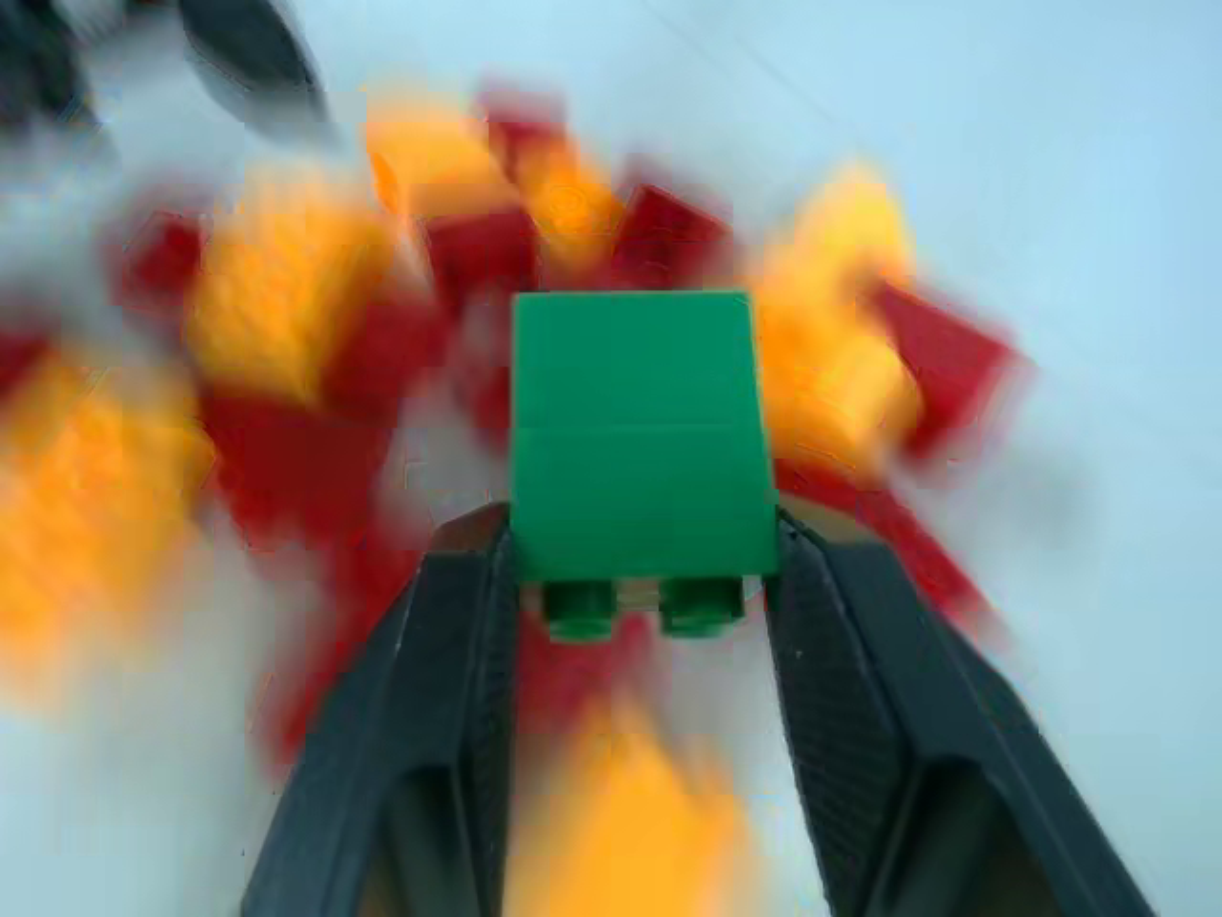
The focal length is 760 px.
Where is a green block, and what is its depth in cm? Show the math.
Position in the image: (638, 438)
Edges: (510, 466), (772, 466)
Apparent size = 772 − 510 = 262 px
True size ≈ 3.1 cm
Distance = focal length × true size / apparent size = 760 × 3.1 / 262 = 9.0 cm
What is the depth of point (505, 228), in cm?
19.4
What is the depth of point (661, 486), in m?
0.09
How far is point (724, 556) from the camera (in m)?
0.09
